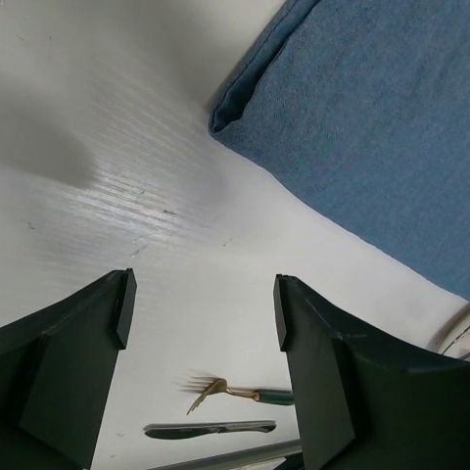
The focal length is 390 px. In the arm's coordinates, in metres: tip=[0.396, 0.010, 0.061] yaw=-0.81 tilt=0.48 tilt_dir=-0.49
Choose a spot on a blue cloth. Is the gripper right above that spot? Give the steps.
Blue cloth: pixel (386, 108)
Where the gripper would land: (160, 212)
Error right in the picture ≈ 0.114 m
Error up in the picture ≈ 0.035 m
Picture right, in the arm's axes = (cos(yaw), sin(yaw)) = (cos(-0.81), sin(-0.81)) = (0.689, -0.724)
Picture up, in the arm's axes = (-sin(yaw), cos(yaw)) = (0.724, 0.689)
Move = error right × picture right + error up × picture up = 0.114 × (0.689, -0.724) + 0.035 × (0.724, 0.689) = (0.104, -0.058) m
Target = tip + move = (0.396, 0.010) + (0.104, -0.058) = (0.500, -0.048) m
Distance to move = √(0.104² + (-0.058)²) = 0.119 m
Lined up (within 0.02 m)? 0.119 ≥ 0.02, so no
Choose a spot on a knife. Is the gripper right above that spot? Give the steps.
Knife: pixel (157, 431)
Where the gripper would land: (160, 212)
Error right in the picture ≈ -0.027 m
Error up in the picture ≈ -0.246 m
Picture right, in the arm's axes = (cos(yaw), sin(yaw)) = (cos(-0.81), sin(-0.81)) = (0.689, -0.724)
Picture up, in the arm's axes = (-sin(yaw), cos(yaw)) = (0.724, 0.689)
Move = error right × picture right + error up × picture up = -0.027 × (0.689, -0.724) + (-0.246) × (0.724, 0.689) = (-0.197, -0.150) m
Target = tip + move = (0.396, 0.010) + (-0.197, -0.150) = (0.199, -0.140) m
Distance to move = √((-0.197)² + (-0.150)²) = 0.248 m
Lined up (within 0.02 m)? 0.248 ≥ 0.02, so no
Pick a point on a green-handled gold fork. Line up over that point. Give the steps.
Green-handled gold fork: pixel (205, 386)
Where the gripper would land: (160, 212)
Error right in the picture ≈ 0.021 m
Error up in the picture ≈ -0.202 m
Picture right, in the arm's axes = (cos(yaw), sin(yaw)) = (cos(-0.81), sin(-0.81)) = (0.689, -0.724)
Picture up, in the arm's axes = (-sin(yaw), cos(yaw)) = (0.724, 0.689)
Move = error right × picture right + error up × picture up = 0.021 × (0.689, -0.724) + (-0.202) × (0.724, 0.689) = (-0.132, -0.154) m
Target = tip + move = (0.396, 0.010) + (-0.132, -0.154) = (0.264, -0.144) m
Distance to move = √((-0.132)² + (-0.154)²) = 0.203 m
Lined up before the move (within 0.02 m)? 0.203 ≥ 0.02, so no
